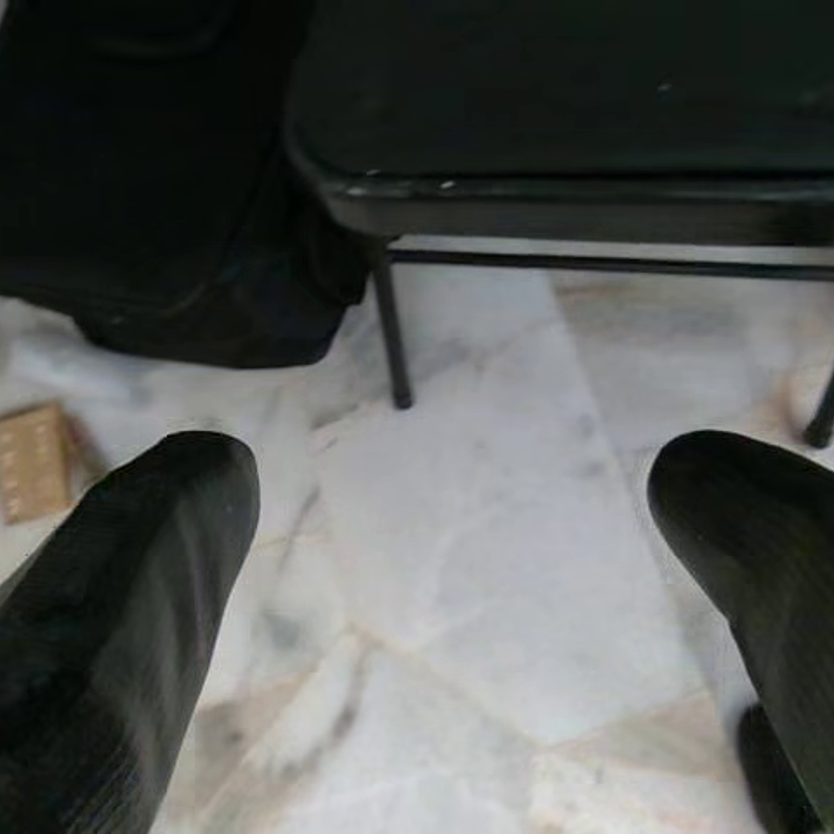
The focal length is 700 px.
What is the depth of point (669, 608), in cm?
66.6
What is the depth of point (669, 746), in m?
0.639
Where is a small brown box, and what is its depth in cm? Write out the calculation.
Pixel: (28, 438)
Edge pixels: (27, 411), (39, 516)
Size in the image = sqrt((39 - 27)^2 + (516 - 411)^2) = 106 px
Actual size ≈ 13.2 cm
Depth = focal length * actual size / size in the image = 700 * 13.2 / 106 = 87.2 cm
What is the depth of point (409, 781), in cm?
68.0
